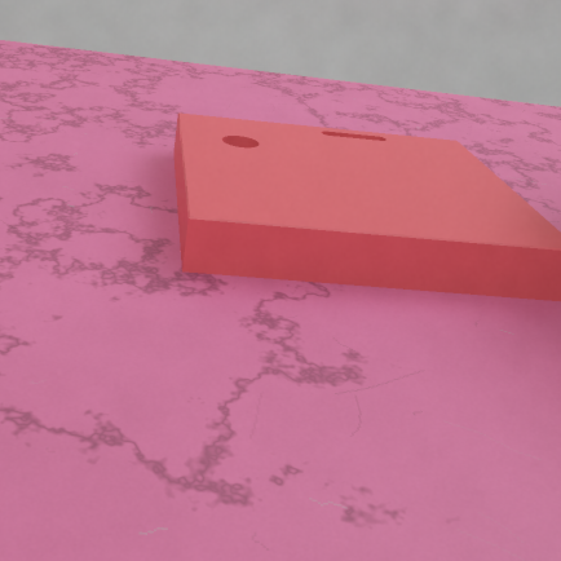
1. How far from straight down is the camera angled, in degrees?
64
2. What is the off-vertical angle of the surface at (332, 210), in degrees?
90
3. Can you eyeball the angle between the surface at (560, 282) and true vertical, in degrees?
0
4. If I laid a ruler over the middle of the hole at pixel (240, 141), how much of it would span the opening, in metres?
0.014
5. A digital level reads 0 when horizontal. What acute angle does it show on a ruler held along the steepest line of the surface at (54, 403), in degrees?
0
